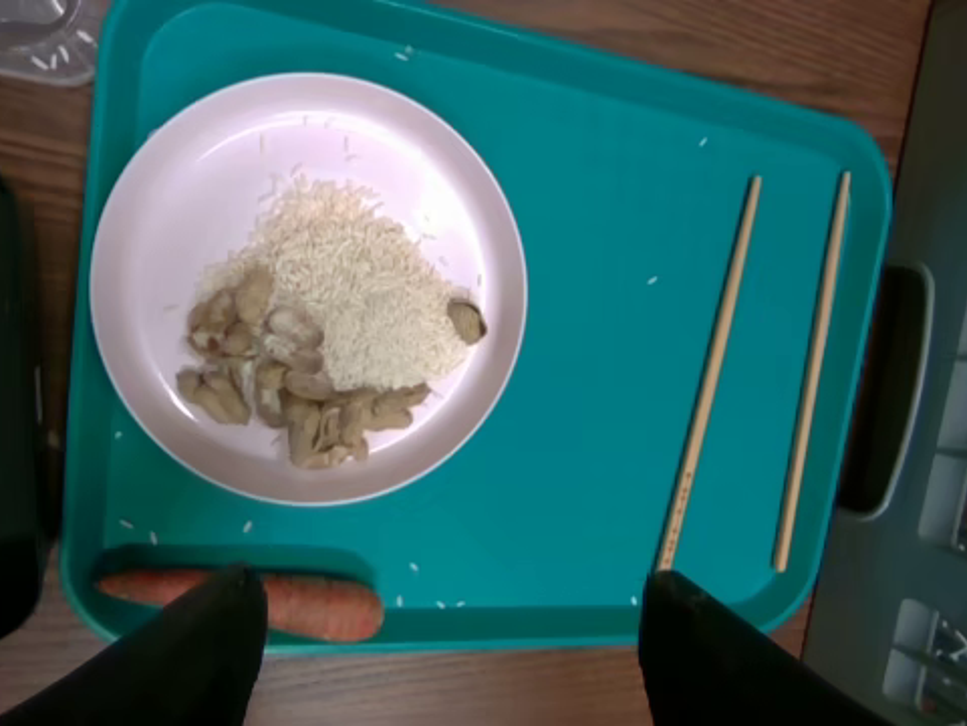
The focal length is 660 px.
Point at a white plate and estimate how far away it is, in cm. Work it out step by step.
Location: (325, 128)
Edge pixels: (91, 289), (524, 289)
Apparent size = 524 - 91 = 433 px
Physical size ≈ 18.5 cm
Distance = focal length · physical size / apparent size = 660 · 18.5 / 433 = 28.2 cm
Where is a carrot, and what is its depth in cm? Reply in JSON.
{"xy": [325, 608], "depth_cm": 30.3}
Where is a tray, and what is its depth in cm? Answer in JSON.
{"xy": [504, 551], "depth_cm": 34.8}
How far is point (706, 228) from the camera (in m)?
0.354
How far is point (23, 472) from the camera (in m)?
0.275
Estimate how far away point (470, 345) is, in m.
0.318
